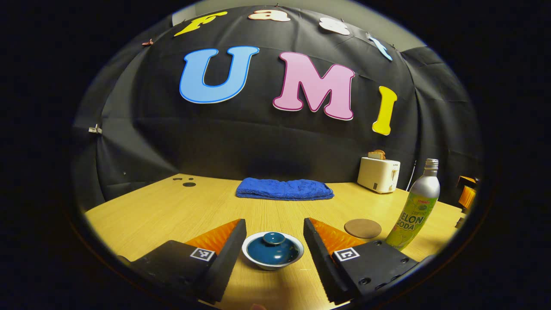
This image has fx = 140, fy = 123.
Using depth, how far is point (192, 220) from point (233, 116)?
I'd say 0.435 metres.
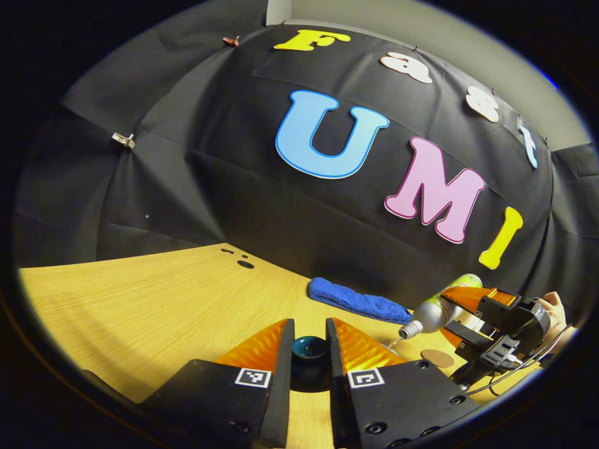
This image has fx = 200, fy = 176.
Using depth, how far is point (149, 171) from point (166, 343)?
I'd say 0.622 metres.
